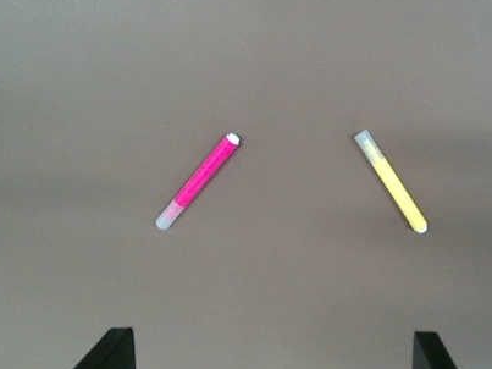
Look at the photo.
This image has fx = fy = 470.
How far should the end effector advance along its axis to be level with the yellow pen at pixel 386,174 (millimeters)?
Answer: Roughly 341 mm.
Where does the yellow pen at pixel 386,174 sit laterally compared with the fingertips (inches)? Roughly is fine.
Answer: 4 in to the right, approximately.
